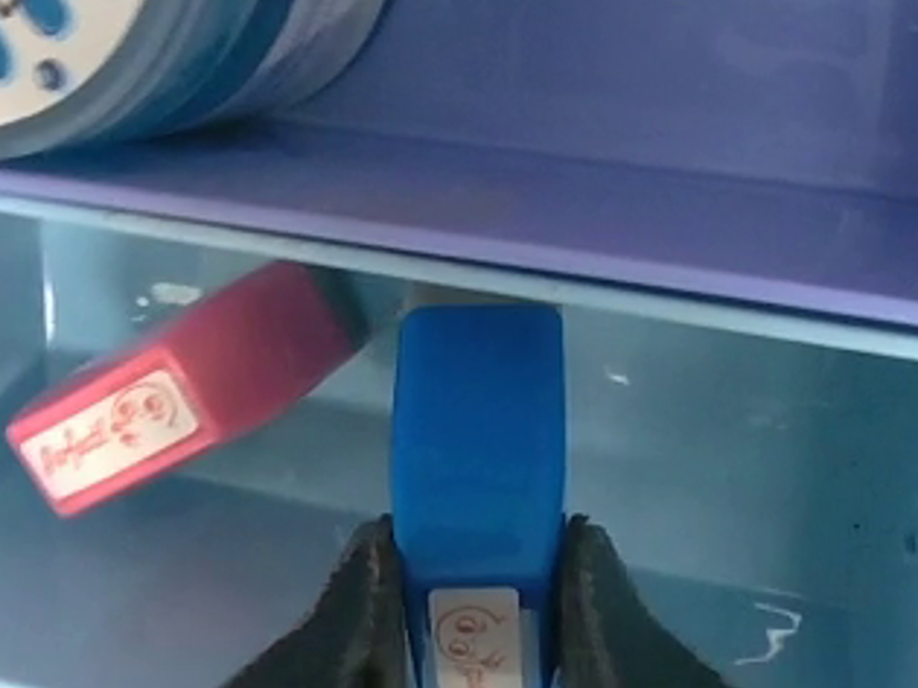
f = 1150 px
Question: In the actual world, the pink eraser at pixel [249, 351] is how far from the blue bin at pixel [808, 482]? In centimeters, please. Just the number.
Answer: 9.8

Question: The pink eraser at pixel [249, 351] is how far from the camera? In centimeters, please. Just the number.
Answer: 17.1

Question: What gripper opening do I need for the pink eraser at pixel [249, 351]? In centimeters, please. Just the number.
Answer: 1.8

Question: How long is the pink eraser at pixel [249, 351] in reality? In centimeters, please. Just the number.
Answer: 5.5

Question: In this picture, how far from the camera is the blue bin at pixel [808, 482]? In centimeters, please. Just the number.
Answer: 19.9

